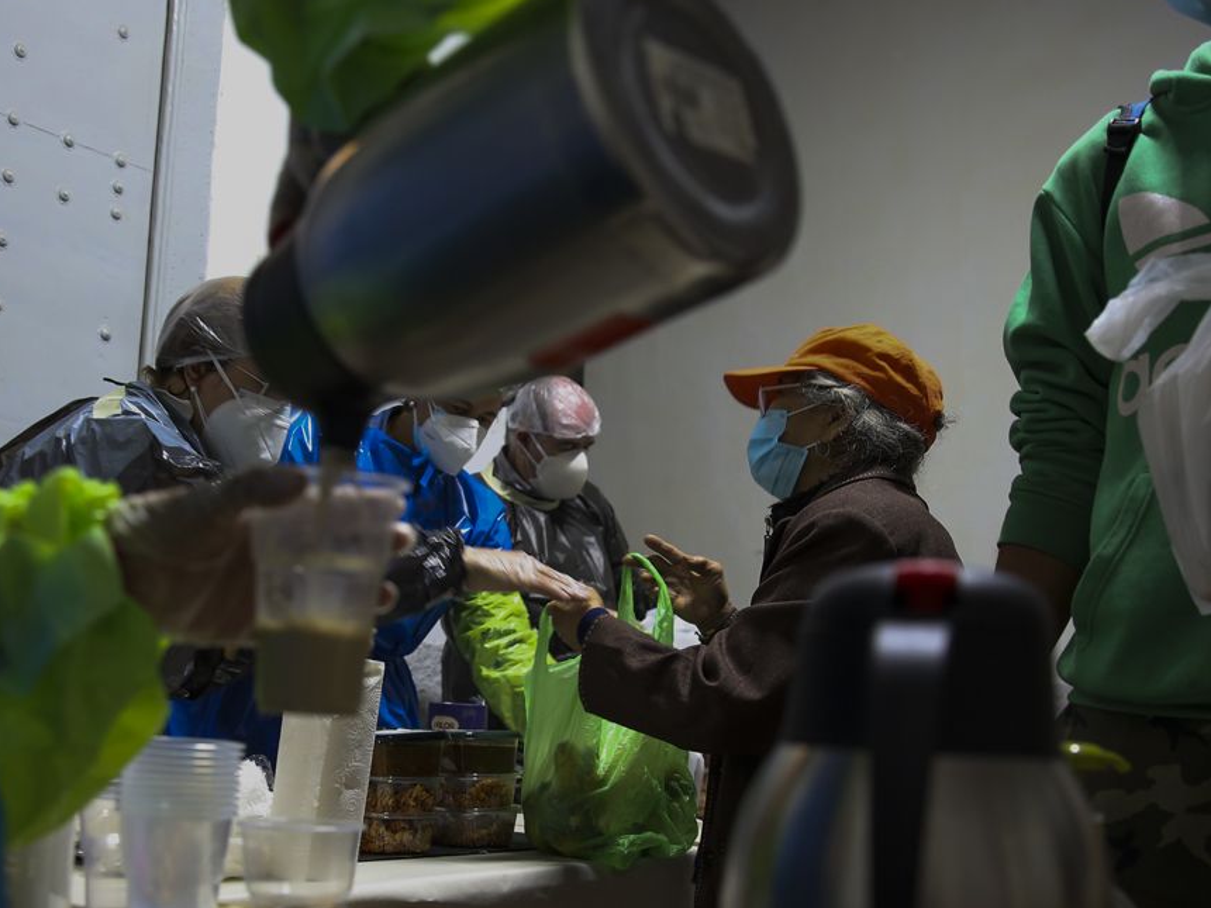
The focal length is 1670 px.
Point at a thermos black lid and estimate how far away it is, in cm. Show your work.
Pixel: (970, 662)
Endpoints: (799, 652), (1051, 665)
Size in pixels = sqrt((1051 - 799)^2 + (665 - 652)^2) = 252 px
True size ≈ 10.6 cm
Distance from the camera = focal length * true size / size in pixels = 1670 * 10.6 / 252 = 70.2 cm
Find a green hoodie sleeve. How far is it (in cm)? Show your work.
Pixel: (1059, 363)
Endpoints: (1046, 553), (1076, 144)
Size in pixels = sqrt((1076 - 1046)^2 + (553 - 144)^2) = 410 px
True size ≈ 36.9 cm
Distance from the camera = focal length * true size / size in pixels = 1670 * 36.9 / 410 = 150.3 cm
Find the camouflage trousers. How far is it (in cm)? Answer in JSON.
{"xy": [1191, 877], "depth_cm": 132.8}
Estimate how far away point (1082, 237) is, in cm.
149.7
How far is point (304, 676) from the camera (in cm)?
89.0
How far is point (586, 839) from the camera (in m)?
2.046
